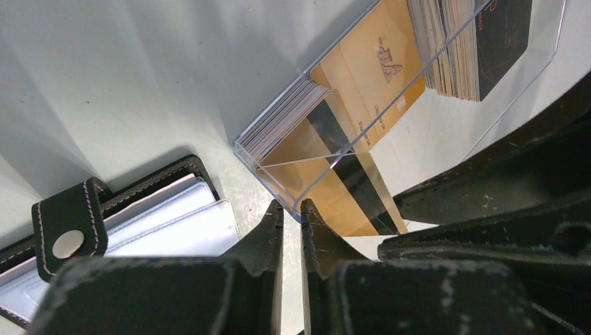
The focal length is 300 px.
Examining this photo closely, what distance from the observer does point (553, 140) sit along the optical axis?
0.10m

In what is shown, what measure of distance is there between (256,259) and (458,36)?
0.18 m

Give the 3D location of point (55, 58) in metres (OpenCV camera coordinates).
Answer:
(-0.085, -0.039, 0.104)

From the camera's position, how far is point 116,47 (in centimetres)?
11.3

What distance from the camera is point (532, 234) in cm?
8.4

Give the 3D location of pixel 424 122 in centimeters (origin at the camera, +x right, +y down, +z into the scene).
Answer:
(11.0, -3.9, 26.0)

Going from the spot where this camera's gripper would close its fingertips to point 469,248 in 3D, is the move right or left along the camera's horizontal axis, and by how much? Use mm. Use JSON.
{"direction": "right", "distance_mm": 59}

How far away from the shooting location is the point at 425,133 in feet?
0.88

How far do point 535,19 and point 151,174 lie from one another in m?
0.37

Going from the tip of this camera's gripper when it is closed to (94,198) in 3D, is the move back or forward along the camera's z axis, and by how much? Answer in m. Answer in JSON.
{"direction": "back", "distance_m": 0.038}

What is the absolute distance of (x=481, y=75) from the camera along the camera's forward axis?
0.619ft

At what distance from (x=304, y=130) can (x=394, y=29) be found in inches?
3.59

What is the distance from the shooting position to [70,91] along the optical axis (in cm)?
11.1

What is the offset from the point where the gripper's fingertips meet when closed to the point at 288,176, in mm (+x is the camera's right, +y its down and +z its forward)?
(-3, -15, 3)

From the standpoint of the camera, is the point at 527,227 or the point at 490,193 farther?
the point at 490,193

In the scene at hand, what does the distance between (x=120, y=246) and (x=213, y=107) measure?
0.08m

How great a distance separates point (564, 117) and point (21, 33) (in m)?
0.18

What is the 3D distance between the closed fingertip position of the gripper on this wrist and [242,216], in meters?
0.05

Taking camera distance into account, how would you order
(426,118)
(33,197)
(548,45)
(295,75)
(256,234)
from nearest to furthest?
(256,234) → (33,197) → (295,75) → (426,118) → (548,45)

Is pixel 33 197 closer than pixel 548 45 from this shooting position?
Yes

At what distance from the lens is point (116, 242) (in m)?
0.14

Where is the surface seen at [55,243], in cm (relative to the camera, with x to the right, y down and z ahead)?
(-8.0, 2.5, 9.8)

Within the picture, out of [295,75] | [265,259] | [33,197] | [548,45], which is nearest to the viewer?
[265,259]

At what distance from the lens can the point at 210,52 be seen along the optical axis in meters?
0.13

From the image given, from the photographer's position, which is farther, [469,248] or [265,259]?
[469,248]

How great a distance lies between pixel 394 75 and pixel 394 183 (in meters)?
0.11

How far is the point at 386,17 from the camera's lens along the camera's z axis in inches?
6.91
